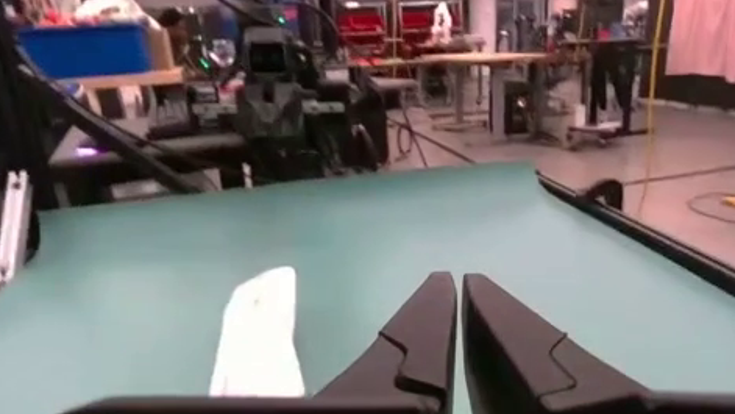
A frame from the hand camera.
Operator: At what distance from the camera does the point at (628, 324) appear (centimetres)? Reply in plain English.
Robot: In this image, the depth of the point at (628, 324) is roughly 42.0 centimetres.
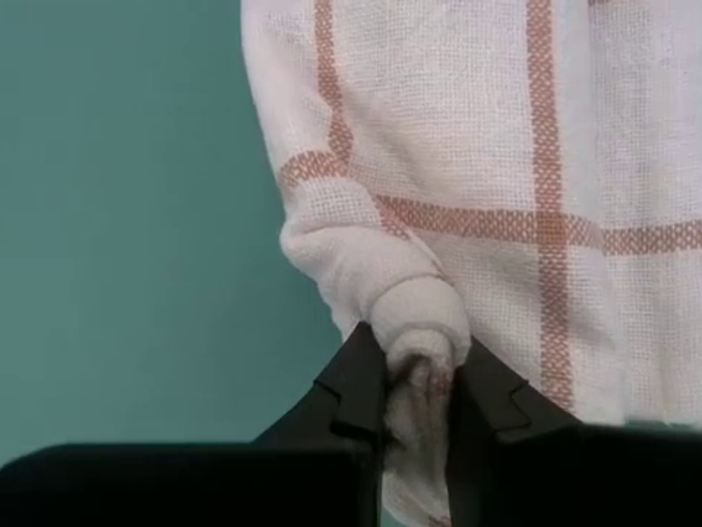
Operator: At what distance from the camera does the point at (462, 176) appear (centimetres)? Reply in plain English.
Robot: In this image, the depth of the point at (462, 176) is roughly 11.6 centimetres.
